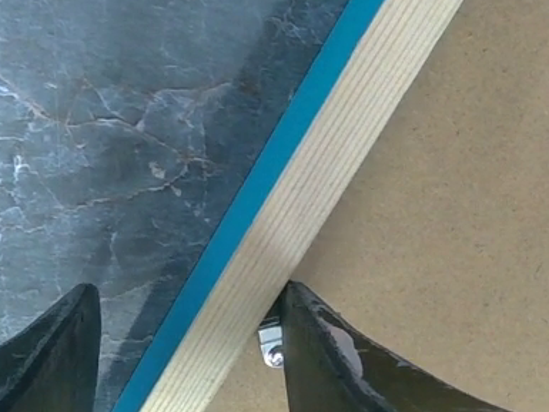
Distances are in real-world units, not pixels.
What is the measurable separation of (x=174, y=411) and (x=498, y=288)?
95 millimetres

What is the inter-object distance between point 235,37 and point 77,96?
0.125ft

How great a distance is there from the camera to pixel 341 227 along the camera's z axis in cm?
16.1

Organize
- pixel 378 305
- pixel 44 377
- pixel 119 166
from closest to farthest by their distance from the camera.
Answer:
pixel 44 377
pixel 119 166
pixel 378 305

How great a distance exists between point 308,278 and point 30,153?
7.7cm

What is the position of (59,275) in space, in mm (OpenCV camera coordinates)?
(-54, 17, 148)

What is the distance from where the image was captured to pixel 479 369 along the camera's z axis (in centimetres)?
18.5

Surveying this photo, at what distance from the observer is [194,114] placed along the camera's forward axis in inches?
5.64

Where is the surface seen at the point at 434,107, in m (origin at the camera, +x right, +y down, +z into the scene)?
(0.038, -0.024, 0.155)

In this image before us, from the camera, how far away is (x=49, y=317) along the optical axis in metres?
0.116

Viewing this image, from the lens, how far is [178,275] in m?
0.155

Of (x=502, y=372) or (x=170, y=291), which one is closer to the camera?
(x=170, y=291)

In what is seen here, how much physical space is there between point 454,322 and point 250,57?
0.307ft

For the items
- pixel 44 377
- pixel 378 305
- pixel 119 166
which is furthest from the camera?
pixel 378 305

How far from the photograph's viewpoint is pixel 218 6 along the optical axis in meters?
0.137

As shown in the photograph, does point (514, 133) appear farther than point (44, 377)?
Yes

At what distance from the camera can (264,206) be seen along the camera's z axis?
14.9 centimetres

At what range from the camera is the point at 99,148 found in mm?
140

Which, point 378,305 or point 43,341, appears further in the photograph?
point 378,305

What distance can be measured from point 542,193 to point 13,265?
137mm

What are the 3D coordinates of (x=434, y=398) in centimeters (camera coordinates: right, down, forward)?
(2.1, 2.6, 8.5)

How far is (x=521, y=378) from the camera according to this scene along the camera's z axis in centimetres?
18.9

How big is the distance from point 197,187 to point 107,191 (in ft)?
0.071
